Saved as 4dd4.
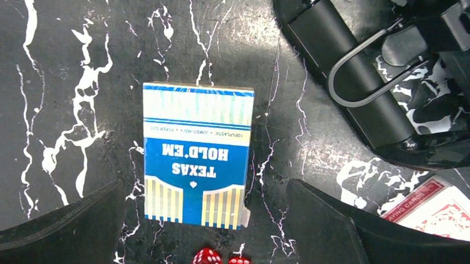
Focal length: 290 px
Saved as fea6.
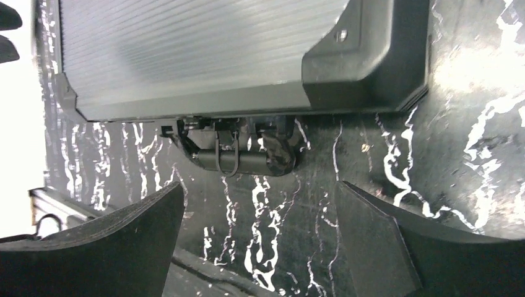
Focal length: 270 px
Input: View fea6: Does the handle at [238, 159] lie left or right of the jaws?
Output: left
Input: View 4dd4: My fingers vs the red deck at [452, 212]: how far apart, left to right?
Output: right by 146 mm
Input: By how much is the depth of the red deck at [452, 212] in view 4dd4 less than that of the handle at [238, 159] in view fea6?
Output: 88 mm
